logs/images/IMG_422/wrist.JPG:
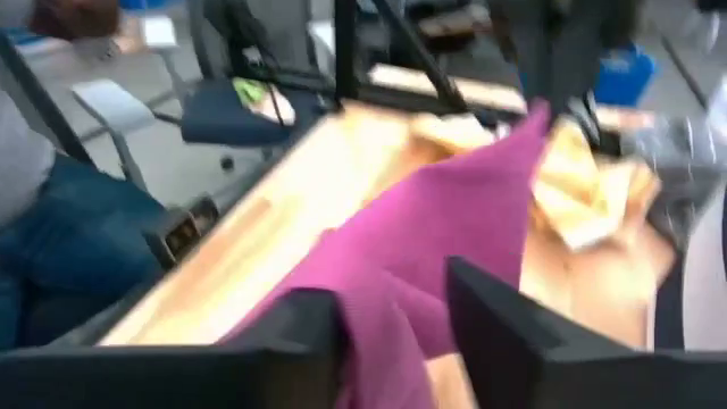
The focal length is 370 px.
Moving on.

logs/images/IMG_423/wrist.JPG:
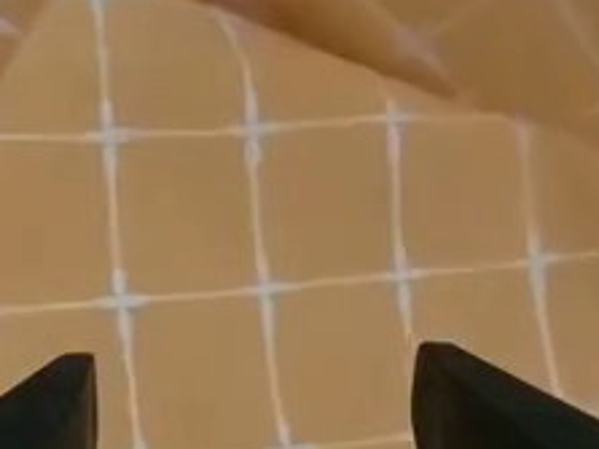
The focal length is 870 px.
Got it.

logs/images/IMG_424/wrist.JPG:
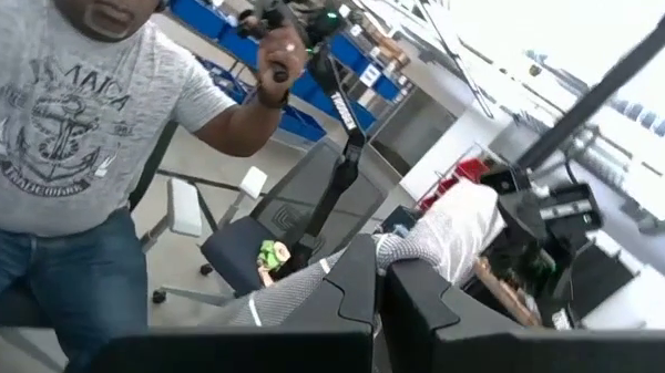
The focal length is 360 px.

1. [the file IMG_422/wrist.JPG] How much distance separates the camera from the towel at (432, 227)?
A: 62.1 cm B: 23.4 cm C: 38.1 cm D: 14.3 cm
D
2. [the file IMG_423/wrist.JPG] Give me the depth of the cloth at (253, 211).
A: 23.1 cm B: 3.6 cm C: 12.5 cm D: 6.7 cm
A
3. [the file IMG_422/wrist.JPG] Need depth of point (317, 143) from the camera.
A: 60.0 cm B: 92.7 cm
A
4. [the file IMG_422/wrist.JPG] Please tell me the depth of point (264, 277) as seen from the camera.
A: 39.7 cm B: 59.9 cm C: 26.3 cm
A
